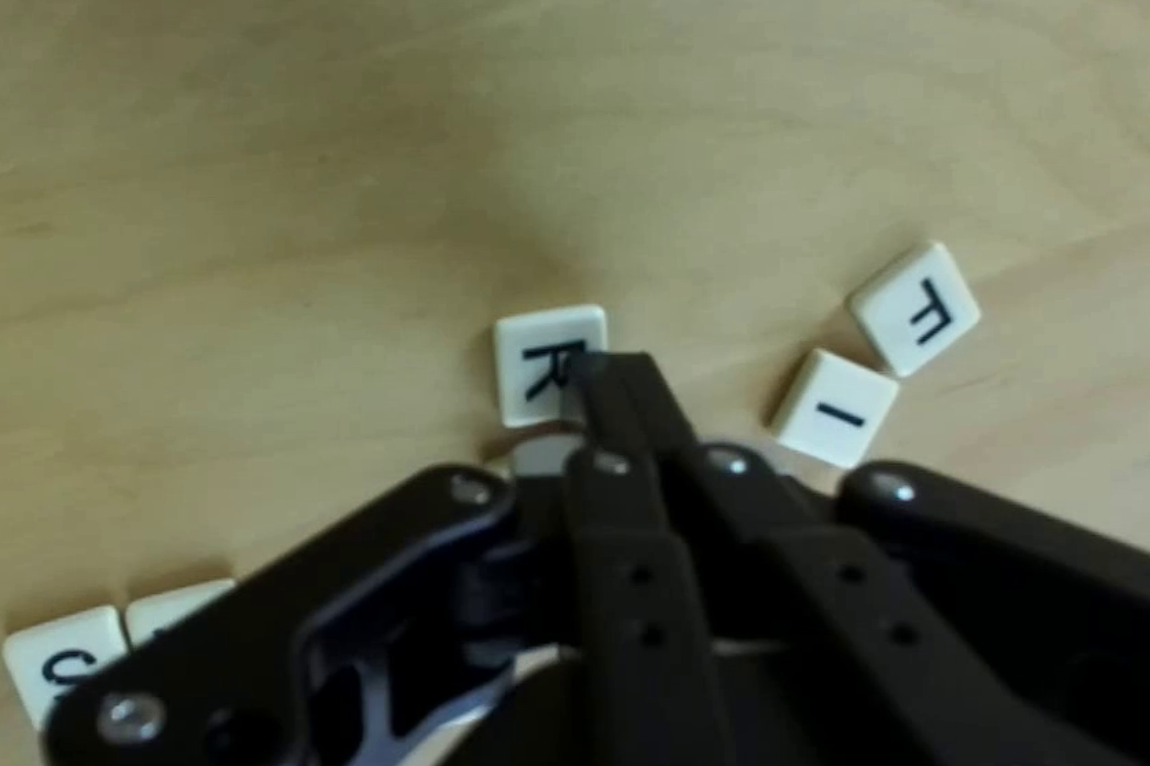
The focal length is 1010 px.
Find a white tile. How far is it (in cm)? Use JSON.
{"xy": [914, 308], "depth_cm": 17.9}
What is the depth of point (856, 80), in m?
0.168
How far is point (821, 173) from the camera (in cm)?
17.2
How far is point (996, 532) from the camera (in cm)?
11.1
